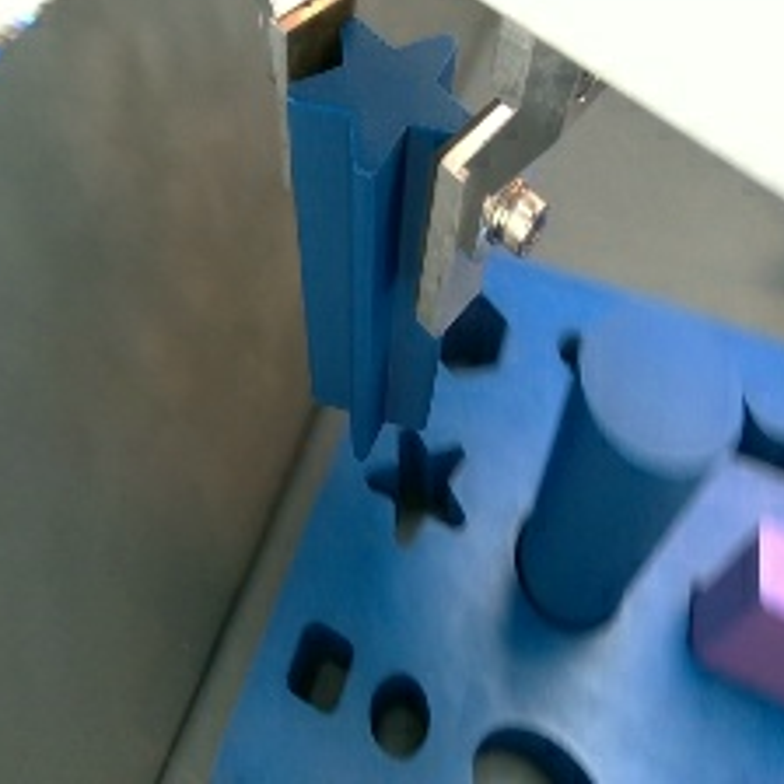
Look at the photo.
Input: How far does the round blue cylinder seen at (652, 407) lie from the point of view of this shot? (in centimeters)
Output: Close to 14.0 centimeters.
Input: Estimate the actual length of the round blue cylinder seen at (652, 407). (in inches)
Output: Roughly 3.9 inches at its longest.
